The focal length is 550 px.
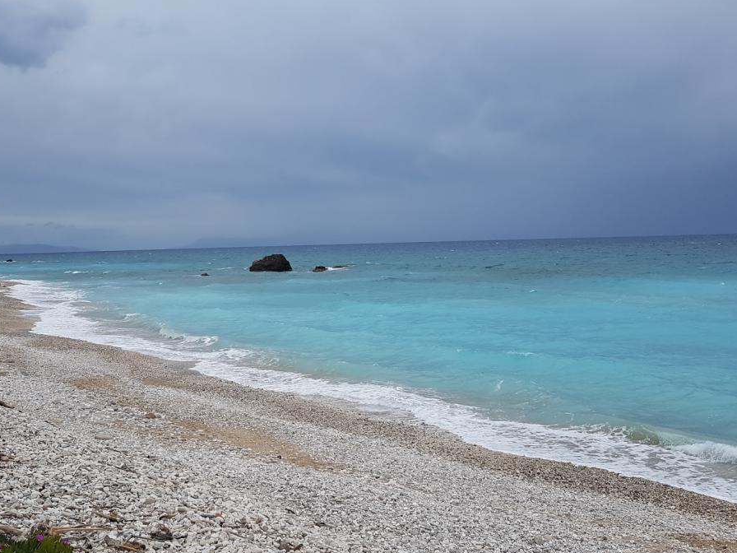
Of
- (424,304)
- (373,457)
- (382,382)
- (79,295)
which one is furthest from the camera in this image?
(79,295)

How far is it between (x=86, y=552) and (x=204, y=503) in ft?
7.67

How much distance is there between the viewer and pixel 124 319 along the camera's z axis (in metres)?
40.3

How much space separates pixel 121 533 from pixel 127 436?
6850 millimetres

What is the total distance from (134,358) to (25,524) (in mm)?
19591

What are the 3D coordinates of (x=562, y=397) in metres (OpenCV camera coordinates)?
(7.11, 4.50, 20.69)

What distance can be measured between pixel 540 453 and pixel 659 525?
4524mm

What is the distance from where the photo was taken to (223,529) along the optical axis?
721 centimetres

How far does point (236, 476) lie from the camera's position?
1067 centimetres

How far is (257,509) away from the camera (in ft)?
27.5

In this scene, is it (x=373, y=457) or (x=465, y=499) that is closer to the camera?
(x=465, y=499)

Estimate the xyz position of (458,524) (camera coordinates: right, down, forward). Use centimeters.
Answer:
(150, 419, 937)

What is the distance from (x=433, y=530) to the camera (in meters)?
8.98

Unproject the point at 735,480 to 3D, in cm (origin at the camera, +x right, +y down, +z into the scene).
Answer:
(883, 494, 1374)

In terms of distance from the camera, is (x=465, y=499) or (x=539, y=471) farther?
(x=539, y=471)

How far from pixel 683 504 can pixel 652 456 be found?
3.37 m

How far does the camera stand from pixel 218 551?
657 centimetres

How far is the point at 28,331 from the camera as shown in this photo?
31745mm

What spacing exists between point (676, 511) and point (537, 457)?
140 inches

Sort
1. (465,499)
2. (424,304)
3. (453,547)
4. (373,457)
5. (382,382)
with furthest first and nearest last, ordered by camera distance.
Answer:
(424,304) → (382,382) → (373,457) → (465,499) → (453,547)

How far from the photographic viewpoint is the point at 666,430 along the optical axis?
17.2m

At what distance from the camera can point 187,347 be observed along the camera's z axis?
96.6ft

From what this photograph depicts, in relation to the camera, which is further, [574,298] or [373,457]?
[574,298]
